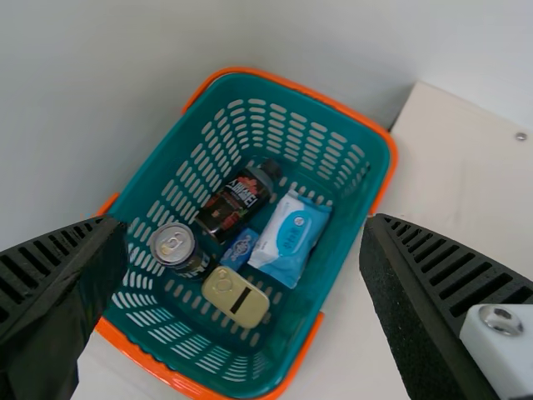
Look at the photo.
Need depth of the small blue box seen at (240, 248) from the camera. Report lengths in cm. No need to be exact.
It's 53 centimeters away.
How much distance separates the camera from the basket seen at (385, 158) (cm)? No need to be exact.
40 centimeters.
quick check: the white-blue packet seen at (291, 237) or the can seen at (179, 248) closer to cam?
Should be the can.
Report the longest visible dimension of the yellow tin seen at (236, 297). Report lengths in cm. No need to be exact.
Approximately 10 centimeters.
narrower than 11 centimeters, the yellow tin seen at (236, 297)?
yes
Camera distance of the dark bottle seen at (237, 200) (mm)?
Roughly 513 millimeters from the viewpoint.
